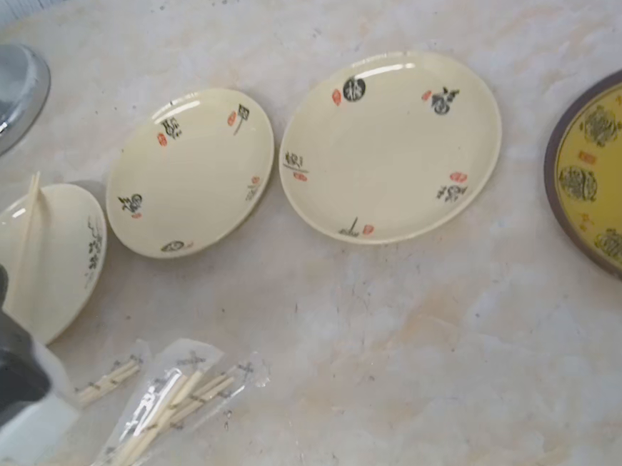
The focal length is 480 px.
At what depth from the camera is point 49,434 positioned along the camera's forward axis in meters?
0.145

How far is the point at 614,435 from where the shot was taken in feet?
0.791

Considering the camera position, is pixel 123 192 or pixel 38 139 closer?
pixel 123 192

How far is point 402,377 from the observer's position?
27.7cm

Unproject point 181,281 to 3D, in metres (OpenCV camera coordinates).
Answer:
(-0.095, 0.034, 0.343)

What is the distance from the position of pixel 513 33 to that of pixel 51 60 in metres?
0.449

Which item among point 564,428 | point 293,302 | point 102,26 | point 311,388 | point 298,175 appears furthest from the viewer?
point 102,26

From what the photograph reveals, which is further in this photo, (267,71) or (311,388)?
(267,71)

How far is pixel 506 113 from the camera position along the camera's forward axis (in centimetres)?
32.9

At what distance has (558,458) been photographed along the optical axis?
0.242 metres

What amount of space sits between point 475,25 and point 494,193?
135mm

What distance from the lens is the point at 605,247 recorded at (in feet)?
0.888

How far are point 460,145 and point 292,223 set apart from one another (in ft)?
0.397

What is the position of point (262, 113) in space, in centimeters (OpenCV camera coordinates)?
(-3.8, -8.3, 37.0)

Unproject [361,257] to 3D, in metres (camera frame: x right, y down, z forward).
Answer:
(0.032, 0.016, 0.314)

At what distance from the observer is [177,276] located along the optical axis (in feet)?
1.133

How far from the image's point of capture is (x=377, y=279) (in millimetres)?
306

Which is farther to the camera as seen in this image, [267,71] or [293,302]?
[267,71]

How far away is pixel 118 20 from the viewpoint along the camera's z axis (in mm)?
500

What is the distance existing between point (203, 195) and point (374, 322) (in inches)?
6.37

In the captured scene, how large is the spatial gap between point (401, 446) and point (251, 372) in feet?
0.326

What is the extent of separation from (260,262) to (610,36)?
0.884ft

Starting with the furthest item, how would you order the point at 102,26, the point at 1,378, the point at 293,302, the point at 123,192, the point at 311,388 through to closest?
the point at 102,26
the point at 123,192
the point at 293,302
the point at 311,388
the point at 1,378
